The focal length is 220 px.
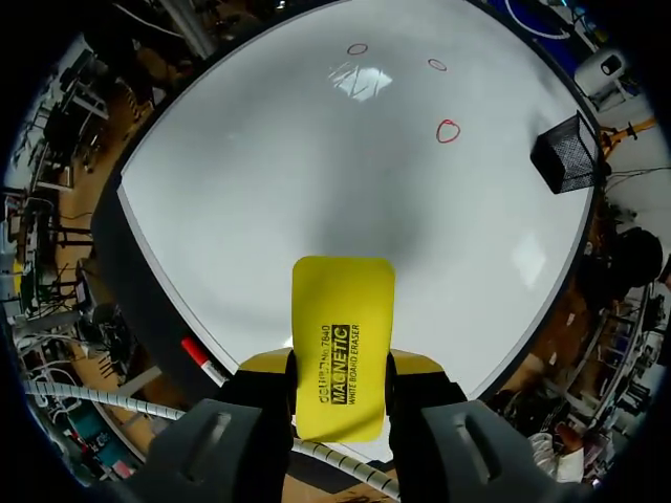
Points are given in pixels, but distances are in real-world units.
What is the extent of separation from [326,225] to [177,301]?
0.633ft

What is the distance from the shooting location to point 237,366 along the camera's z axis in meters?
0.202

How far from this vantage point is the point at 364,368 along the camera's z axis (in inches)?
3.54

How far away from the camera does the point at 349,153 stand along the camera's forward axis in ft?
0.645

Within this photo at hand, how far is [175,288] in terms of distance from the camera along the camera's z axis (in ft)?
0.660

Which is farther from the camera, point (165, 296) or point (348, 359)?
point (165, 296)

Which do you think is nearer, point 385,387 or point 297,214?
point 385,387

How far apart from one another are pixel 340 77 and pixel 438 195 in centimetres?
17.7

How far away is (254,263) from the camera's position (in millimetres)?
199

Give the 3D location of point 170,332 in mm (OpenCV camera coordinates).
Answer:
(-216, 97, 206)

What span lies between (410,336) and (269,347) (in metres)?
0.141

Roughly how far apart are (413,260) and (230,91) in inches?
11.69

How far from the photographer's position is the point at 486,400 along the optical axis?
0.672 feet

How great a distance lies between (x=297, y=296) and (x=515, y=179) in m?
0.276

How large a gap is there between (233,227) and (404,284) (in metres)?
0.174

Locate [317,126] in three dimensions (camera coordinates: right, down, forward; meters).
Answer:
(-0.024, -0.132, 0.196)

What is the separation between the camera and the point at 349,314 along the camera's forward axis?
0.306 feet

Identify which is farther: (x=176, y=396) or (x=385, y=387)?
(x=176, y=396)

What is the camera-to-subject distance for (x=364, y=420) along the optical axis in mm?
87

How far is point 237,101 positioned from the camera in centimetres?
19.5

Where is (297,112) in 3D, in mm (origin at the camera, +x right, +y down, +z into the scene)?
(-46, -153, 196)
